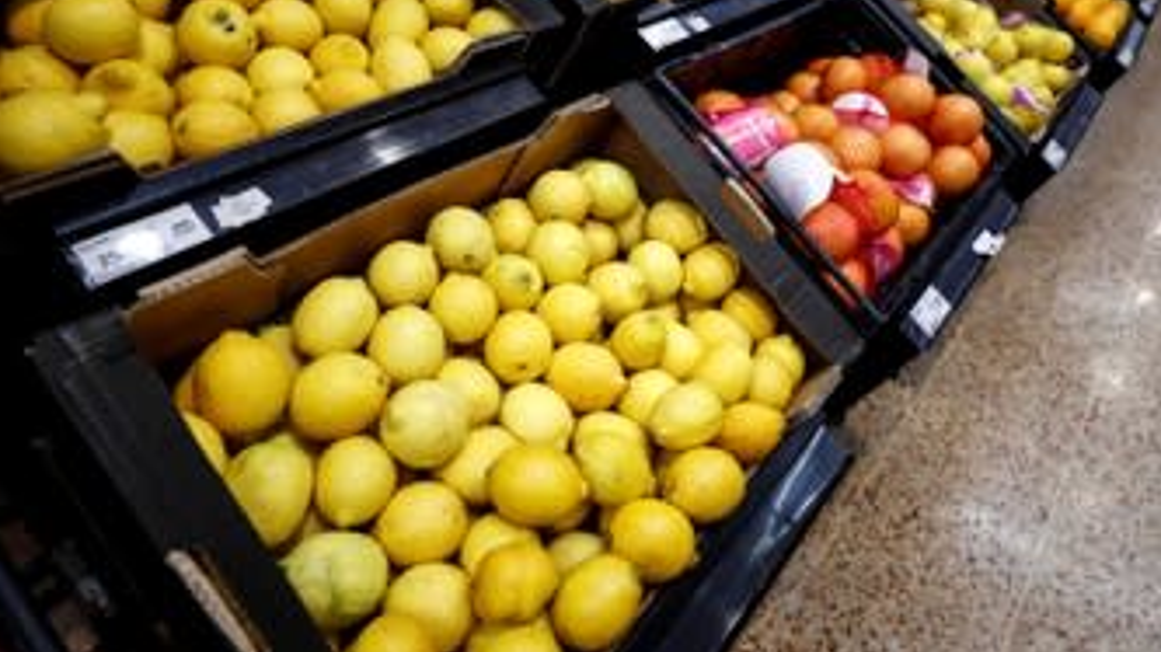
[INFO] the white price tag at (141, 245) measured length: 9.1 centimeters
